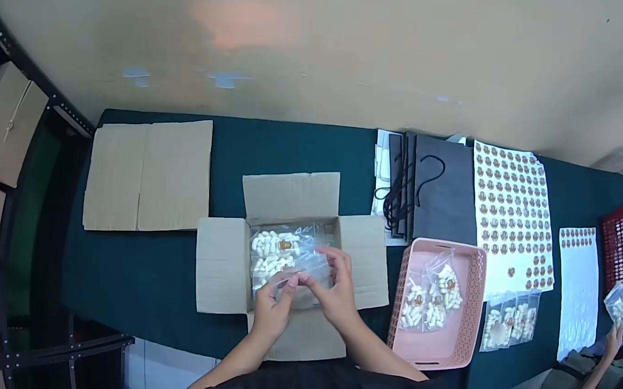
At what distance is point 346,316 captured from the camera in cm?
41.0

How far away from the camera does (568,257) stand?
684 millimetres

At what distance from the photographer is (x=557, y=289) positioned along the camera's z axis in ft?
2.115

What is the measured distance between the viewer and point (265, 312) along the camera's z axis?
1.322 feet

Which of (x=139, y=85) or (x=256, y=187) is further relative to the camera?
(x=139, y=85)

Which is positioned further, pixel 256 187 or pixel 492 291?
pixel 492 291

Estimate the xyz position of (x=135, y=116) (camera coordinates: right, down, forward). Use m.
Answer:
(-0.540, -0.223, 0.721)

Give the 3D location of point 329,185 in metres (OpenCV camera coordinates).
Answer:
(0.035, -0.018, 0.560)

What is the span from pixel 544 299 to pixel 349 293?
0.731m

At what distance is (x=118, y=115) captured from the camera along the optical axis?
0.718 m

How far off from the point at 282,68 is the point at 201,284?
0.491 m

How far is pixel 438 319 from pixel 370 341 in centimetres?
33.0

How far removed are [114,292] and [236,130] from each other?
0.566 m

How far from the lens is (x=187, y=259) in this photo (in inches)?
22.66

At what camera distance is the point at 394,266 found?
710 millimetres

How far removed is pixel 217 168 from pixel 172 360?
1.177 metres

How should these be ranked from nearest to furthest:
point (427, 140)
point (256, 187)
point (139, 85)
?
point (256, 187), point (139, 85), point (427, 140)

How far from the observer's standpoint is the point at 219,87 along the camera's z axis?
63.6cm

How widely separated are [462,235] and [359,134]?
0.404m

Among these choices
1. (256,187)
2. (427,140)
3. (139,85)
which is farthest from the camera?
(427,140)

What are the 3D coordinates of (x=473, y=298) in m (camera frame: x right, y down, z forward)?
(0.419, 0.283, 0.619)

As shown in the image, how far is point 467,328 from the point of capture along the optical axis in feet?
1.957

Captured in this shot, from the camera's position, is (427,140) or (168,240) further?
(427,140)
